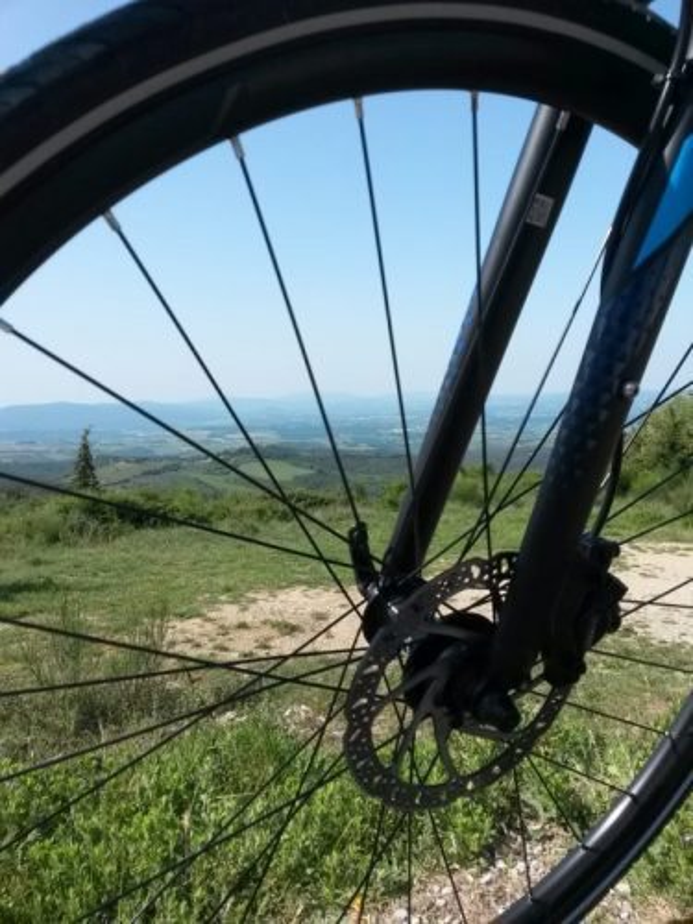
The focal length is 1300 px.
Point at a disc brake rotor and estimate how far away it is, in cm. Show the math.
Pixel: (431, 710)
Endpoints: (411, 808), (462, 562)
Apparent size = sqrt((462 - 411)^2 + (808 - 562)^2) = 251 px
True size ≈ 14.5 cm
Depth = focal length * true size / apparent size = 1300 * 14.5 / 251 = 75.1 cm
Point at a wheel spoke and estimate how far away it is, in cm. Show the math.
Pixel: (479, 320)
Endpoints: (475, 91), (494, 620)
Apparent size = sqrt((494 - 475)^2 + (620 - 91)^2) = 529 px
True size ≈ 30.8 cm
Depth = focal length * true size / apparent size = 1300 * 30.8 / 529 = 75.7 cm
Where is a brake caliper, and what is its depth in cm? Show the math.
Pixel: (583, 610)
Endpoints: (559, 684), (608, 540)
Apparent size = sqrt((608 - 559)^2 + (684 - 540)^2) = 152 px
True size ≈ 8.5 cm
Depth = focal length * true size / apparent size = 1300 * 8.5 / 152 = 72.7 cm
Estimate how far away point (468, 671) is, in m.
0.736
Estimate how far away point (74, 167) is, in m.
0.558
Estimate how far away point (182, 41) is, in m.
0.554
